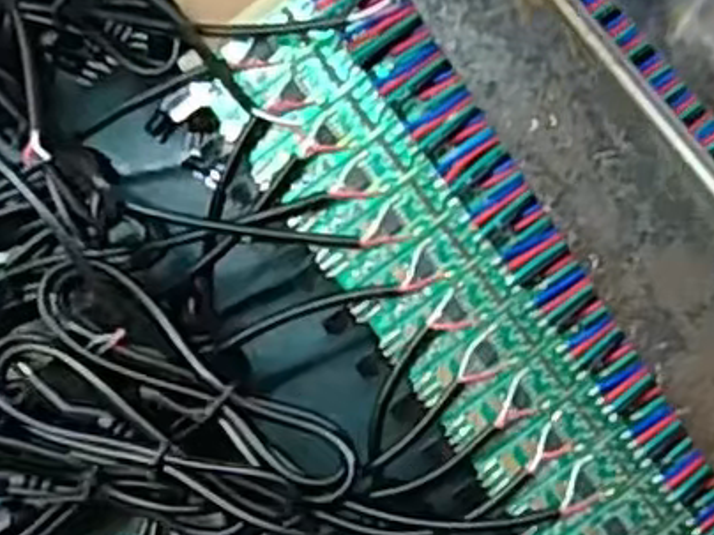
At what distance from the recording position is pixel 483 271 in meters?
0.244

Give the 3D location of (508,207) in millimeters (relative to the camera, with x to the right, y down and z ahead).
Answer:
(34, -13, 244)

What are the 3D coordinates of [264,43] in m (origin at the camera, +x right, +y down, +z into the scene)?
(-0.019, -0.049, 0.252)

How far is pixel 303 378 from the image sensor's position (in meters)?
0.282

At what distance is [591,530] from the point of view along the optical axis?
23.9cm

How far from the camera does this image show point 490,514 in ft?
0.793

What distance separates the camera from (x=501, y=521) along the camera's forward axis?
0.793ft

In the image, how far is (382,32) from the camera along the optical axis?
0.816 feet

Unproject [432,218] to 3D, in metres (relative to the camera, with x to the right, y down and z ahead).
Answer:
(0.017, -0.011, 0.246)

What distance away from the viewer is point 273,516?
0.803 feet

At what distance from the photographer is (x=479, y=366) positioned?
9.57 inches

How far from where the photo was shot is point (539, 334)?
0.793 feet
